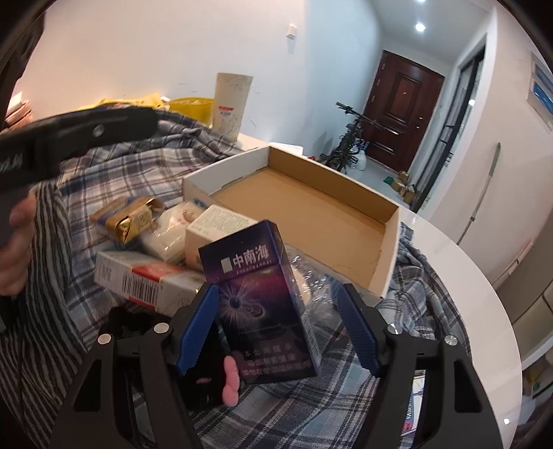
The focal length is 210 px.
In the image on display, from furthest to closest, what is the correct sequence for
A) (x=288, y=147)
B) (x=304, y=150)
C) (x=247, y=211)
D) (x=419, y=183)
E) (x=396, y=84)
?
(x=396, y=84)
(x=419, y=183)
(x=304, y=150)
(x=288, y=147)
(x=247, y=211)

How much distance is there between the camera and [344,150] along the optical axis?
2.262 meters

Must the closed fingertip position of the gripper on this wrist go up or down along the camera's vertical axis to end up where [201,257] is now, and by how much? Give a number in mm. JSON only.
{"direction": "up", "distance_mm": 19}

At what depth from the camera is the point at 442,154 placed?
164.2 centimetres

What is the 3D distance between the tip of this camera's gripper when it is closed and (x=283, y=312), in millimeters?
17

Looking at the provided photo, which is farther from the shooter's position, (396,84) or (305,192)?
(396,84)

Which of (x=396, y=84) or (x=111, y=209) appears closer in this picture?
(x=111, y=209)

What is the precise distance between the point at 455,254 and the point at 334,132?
2643 millimetres

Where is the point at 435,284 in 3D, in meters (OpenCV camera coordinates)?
(0.197, 0.066, 0.201)

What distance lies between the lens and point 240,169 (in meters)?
0.309

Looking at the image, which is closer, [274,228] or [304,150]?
[274,228]

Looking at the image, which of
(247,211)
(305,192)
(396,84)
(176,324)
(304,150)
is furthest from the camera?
(396,84)

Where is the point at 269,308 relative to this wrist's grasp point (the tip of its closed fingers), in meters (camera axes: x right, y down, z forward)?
(-0.004, 0.008, -0.011)

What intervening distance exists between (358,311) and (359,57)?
119.08 inches

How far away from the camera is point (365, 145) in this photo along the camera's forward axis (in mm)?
2748

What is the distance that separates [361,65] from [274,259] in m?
3.127

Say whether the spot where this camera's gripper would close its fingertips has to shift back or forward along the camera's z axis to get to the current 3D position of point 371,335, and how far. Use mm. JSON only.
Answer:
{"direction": "back", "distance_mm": 65}

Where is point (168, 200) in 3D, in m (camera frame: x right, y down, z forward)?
(-0.138, -0.039, 0.249)

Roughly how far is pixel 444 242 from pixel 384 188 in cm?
262.4

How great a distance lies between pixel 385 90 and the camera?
110.40 inches

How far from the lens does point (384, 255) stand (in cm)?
22.5

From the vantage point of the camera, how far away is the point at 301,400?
0.106 meters

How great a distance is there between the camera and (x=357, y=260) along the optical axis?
23.7 centimetres

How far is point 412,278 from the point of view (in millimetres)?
215

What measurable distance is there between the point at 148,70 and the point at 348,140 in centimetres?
217.7

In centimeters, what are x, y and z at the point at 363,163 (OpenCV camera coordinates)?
(124.2, -95.0, 270.8)

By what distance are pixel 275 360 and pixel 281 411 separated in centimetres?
3.8
